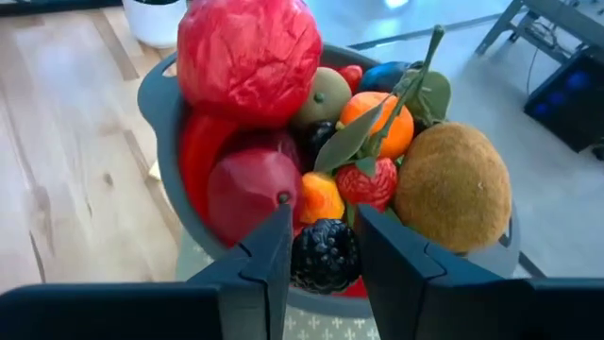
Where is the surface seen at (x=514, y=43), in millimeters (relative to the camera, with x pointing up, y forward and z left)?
(1158, 2848, -2006)

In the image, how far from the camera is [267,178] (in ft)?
0.436

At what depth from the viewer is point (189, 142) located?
0.172 meters

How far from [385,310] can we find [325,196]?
0.077 m

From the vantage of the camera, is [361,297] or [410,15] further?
[410,15]

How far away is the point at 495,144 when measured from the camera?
1.969 metres

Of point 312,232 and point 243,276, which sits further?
point 312,232

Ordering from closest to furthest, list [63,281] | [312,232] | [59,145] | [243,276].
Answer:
[243,276] < [312,232] < [63,281] < [59,145]

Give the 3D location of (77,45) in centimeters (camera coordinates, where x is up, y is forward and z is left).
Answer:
(19.5, 48.8, 35.7)

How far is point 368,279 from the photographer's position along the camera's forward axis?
9.1 cm

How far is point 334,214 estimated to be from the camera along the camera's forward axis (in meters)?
0.152

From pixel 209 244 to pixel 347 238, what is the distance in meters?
0.066

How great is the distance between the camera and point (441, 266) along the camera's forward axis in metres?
0.063

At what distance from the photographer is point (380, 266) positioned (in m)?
0.081

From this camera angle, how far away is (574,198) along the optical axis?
5.984 feet

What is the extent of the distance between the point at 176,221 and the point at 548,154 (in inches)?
96.54

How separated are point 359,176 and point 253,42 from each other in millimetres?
81
